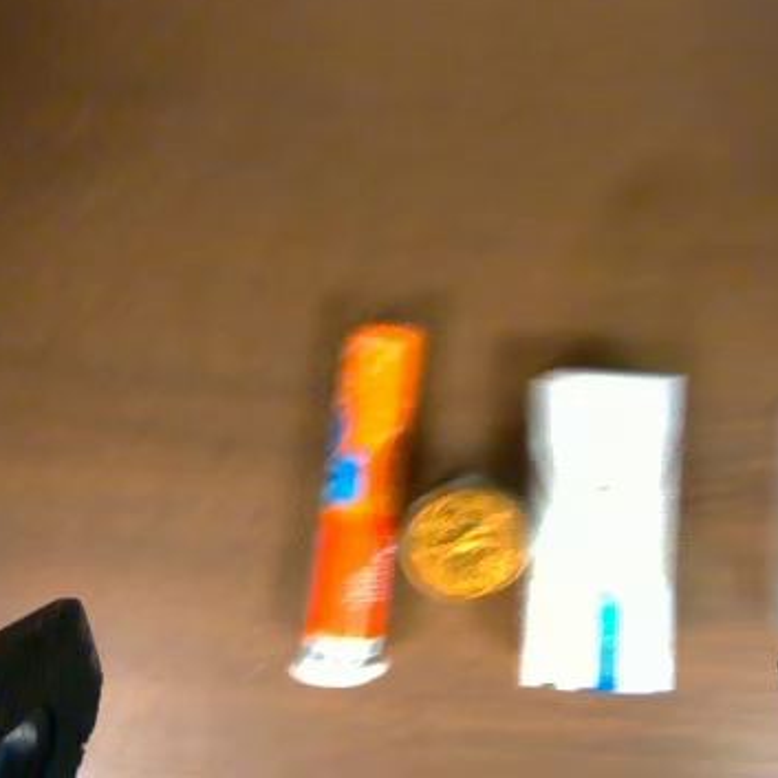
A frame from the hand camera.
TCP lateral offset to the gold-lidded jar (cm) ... 0.5 right
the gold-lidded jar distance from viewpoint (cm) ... 26.3
